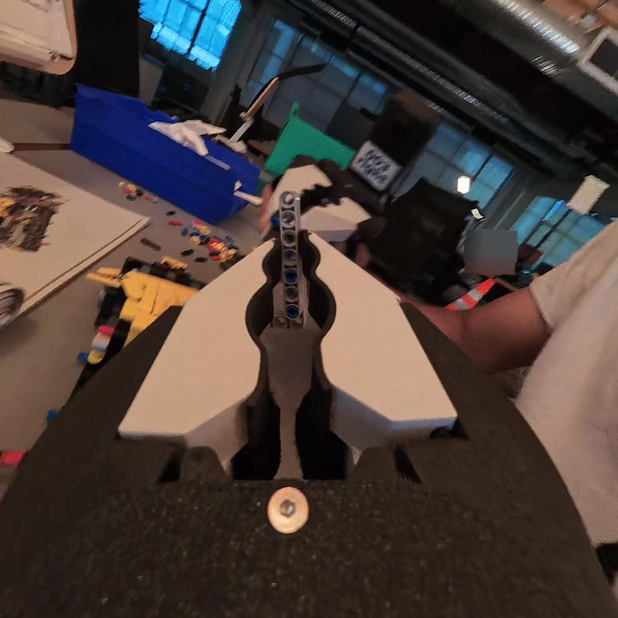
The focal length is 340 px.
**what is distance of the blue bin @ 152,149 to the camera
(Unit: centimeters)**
Roughly 51.4 centimeters from the viewpoint.

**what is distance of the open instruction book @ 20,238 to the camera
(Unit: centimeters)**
Roughly 29.7 centimeters from the viewpoint.

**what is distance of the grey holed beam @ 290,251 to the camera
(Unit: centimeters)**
Roughly 13.4 centimeters from the viewpoint.

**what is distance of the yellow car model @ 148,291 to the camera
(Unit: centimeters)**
Roughly 22.8 centimeters from the viewpoint.

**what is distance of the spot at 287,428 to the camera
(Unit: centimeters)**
Roughly 29.2 centimeters from the viewpoint.

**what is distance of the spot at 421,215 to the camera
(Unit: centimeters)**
Roughly 139.3 centimeters from the viewpoint.

